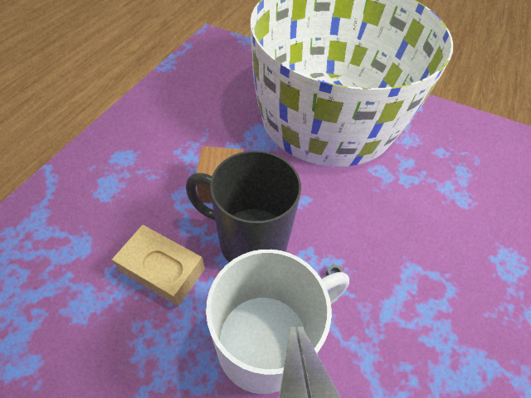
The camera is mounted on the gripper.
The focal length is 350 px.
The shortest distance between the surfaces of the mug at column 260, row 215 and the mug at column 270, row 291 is 25 millimeters.
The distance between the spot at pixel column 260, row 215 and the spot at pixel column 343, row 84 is 287 millimeters.
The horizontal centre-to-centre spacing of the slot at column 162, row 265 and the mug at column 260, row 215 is 100 millimeters.
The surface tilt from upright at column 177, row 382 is 90°.
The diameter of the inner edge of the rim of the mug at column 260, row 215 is 77 millimeters.
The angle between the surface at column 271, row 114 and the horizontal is 82°.
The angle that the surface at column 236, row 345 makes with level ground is 0°.
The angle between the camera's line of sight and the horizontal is 55°.
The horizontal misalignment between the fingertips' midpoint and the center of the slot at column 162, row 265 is 148 millimeters.
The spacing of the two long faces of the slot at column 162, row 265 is 23 millimeters.
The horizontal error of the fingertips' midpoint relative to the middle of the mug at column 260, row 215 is 147 millimeters.
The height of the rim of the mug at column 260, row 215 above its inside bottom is 96 millimeters.
